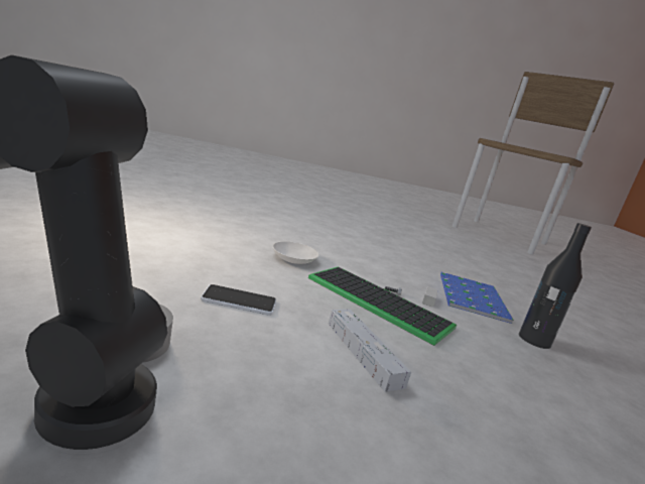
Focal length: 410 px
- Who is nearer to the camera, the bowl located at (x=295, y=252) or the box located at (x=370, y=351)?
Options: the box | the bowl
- the box
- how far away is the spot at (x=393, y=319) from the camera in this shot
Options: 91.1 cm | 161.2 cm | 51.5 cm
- 91.1 cm
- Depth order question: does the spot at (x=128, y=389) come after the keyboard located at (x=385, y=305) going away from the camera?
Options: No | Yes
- No
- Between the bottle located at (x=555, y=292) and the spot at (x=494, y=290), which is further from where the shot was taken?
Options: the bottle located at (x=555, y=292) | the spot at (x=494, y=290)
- the spot at (x=494, y=290)
